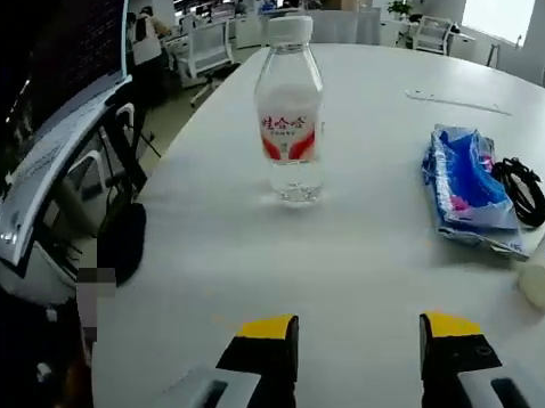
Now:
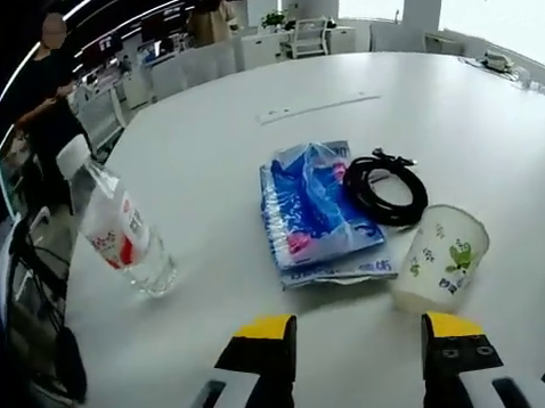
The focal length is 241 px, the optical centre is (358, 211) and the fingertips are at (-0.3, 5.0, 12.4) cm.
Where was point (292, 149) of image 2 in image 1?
[456, 129]
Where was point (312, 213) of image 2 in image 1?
[476, 185]
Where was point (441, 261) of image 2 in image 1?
out of view
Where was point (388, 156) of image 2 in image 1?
[523, 166]
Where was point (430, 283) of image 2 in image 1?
out of view
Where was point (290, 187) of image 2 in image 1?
[453, 158]
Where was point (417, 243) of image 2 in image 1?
out of view
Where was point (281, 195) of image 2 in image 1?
[447, 161]
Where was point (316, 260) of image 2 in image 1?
[473, 223]
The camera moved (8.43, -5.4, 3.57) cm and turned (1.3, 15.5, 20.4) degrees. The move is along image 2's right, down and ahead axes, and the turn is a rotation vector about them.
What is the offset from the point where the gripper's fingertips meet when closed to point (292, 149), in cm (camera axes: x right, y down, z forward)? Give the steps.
Same point in image 1: (456, 129)
Lens distortion: too large to triangulate
Depth ≈ 26.5 cm
Right of the camera ≈ -7.7 cm
Down from the camera ≈ -7.1 cm
From the fingertips = (right, down, depth) − fingertips = (-7.7, -7.1, 26.5) − (-0.3, 5.0, 12.4) = (-7.4, -12.1, 14.1) cm
Between the fingers? no
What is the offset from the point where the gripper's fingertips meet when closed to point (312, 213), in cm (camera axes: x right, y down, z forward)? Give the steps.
Same point in image 1: (476, 185)
Lens distortion: too large to triangulate
Depth ≈ 21.8 cm
Right of the camera = (x − centre x) × depth / focal length = (312 − 358) × 21.8 / 241 = -4.2 cm
Down from the camera = (y − centre y) × depth / focal length = (213 − 211) × 21.8 / 241 = 0.2 cm
From the fingertips = (right, down, depth) − fingertips = (-4.2, 0.2, 21.8) − (-0.3, 5.0, 12.4) = (-3.9, -4.8, 9.4) cm
Between the fingers? no
